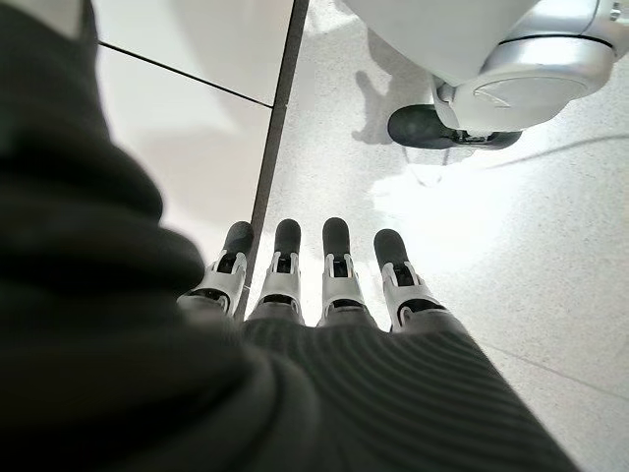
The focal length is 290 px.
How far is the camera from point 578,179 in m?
0.376

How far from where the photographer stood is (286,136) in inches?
21.63

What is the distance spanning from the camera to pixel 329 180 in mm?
535

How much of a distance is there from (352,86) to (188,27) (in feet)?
0.959

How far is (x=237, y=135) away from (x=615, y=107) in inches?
18.95

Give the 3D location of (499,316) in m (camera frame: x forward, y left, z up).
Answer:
(0.448, -0.326, -0.121)

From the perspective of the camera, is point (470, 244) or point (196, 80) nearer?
point (196, 80)

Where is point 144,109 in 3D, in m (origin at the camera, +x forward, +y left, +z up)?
(0.273, 0.136, 0.121)

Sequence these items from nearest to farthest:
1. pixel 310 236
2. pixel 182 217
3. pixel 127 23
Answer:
pixel 127 23 < pixel 182 217 < pixel 310 236

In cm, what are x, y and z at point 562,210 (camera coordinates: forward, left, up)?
(39.0, -37.1, 3.7)

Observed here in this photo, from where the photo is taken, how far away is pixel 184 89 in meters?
0.306

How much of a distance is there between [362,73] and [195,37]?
0.289 meters

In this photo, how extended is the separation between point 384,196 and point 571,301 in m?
0.301

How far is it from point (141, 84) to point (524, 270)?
53.8cm

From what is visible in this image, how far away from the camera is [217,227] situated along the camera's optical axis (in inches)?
16.97

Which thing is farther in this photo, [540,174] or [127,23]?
[540,174]

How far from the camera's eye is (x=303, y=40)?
1.642 feet

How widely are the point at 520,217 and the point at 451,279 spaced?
0.429ft

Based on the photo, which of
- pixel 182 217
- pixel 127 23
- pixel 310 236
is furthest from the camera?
pixel 310 236

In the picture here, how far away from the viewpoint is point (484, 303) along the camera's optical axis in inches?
17.91

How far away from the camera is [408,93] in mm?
453

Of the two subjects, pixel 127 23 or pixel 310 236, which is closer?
pixel 127 23

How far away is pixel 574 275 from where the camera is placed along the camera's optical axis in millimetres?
397
